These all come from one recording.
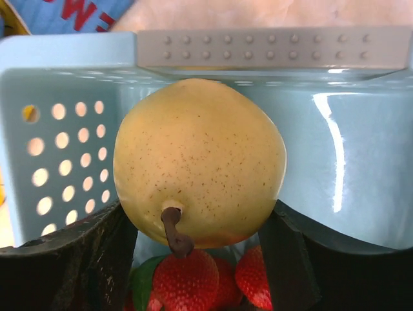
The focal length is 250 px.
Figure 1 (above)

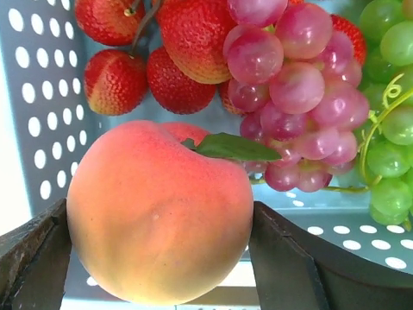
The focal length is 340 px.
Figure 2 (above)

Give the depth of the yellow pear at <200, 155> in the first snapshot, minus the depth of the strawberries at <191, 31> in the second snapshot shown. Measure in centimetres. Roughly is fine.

-5 cm

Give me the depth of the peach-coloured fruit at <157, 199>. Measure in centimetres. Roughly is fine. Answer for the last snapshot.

11 cm

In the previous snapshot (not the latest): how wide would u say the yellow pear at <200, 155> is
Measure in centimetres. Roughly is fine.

7 cm

